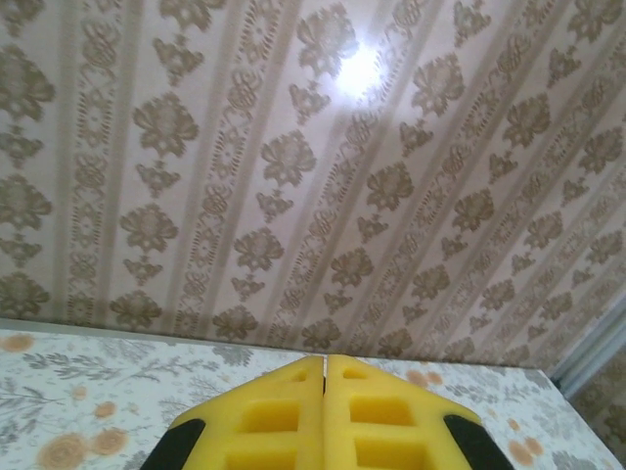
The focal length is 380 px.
> Report the depth value at the spot at pixel (153, 373).
48.5 cm, roughly.
> How far does the spot at pixel (193, 344) lie from the point of view of this shot?
It's about 54.7 cm away.
> Do you think the spot at pixel (380, 338) or the spot at pixel (335, 200) is closer to the camera?
Should be the spot at pixel (335, 200).
> The spot at pixel (66, 95) closer than 20 cm to the lens? True or false?
false
